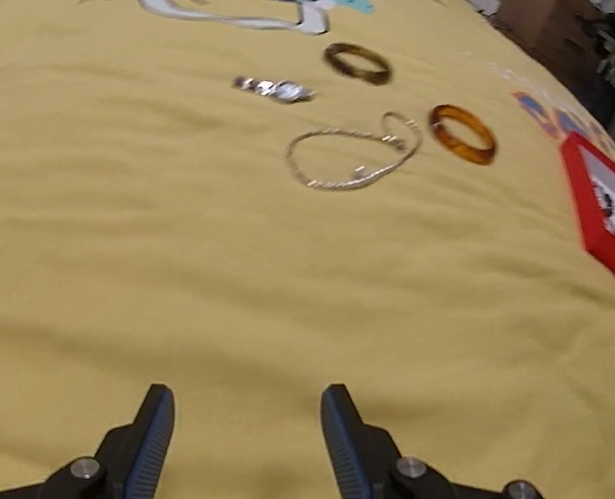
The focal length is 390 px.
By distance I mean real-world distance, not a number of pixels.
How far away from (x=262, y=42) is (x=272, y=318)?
32.5cm

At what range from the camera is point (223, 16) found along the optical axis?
417mm

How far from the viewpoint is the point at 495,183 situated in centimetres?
33.0

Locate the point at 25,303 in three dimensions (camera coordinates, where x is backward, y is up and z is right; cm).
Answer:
(-16.4, -2.5, -14.7)

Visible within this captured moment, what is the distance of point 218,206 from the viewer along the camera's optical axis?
23.4cm

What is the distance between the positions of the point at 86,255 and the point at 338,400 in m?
0.16

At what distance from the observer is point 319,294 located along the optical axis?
0.22 metres

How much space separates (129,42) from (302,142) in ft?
0.77

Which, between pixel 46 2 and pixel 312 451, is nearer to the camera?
pixel 312 451

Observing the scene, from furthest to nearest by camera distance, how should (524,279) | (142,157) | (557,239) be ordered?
1. (557,239)
2. (524,279)
3. (142,157)

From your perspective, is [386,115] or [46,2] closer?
[386,115]

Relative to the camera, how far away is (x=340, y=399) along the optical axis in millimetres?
106

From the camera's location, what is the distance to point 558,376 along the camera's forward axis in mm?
218

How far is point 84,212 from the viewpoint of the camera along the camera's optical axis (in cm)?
20.6

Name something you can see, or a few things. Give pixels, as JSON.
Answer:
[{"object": "thin chain", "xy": [337, 182]}, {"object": "dark olive bangle", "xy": [355, 69]}, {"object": "amber bangle", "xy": [452, 144]}]

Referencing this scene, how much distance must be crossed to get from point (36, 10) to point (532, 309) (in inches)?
27.77

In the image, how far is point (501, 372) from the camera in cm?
21.0

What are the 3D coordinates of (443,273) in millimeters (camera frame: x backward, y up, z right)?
(-248, -14, 91)
